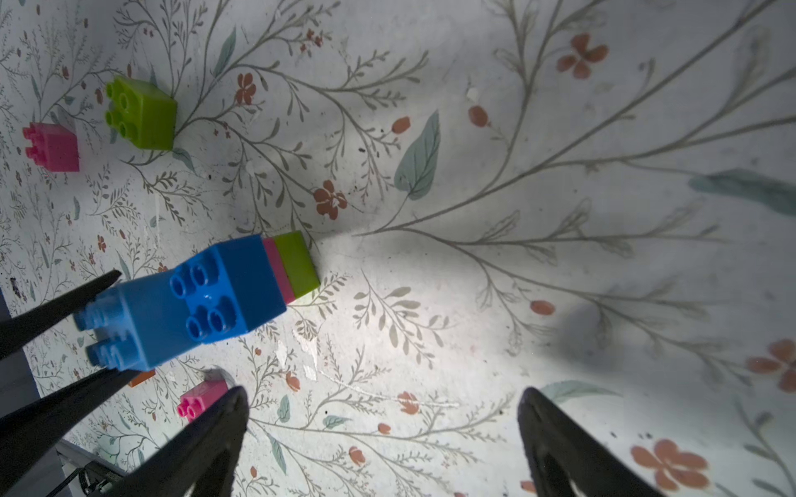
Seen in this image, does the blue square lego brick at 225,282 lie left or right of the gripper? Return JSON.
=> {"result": "left"}
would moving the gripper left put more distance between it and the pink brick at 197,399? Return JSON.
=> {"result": false}
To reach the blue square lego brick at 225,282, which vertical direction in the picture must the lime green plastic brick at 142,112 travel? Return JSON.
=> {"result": "down"}
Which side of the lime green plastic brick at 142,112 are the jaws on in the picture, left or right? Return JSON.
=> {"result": "right"}
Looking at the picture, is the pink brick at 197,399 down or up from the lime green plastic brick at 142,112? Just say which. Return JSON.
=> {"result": "down"}
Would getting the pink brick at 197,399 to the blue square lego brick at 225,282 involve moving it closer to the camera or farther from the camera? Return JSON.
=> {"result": "closer"}
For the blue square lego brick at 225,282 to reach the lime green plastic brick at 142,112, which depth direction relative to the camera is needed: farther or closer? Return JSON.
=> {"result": "farther"}
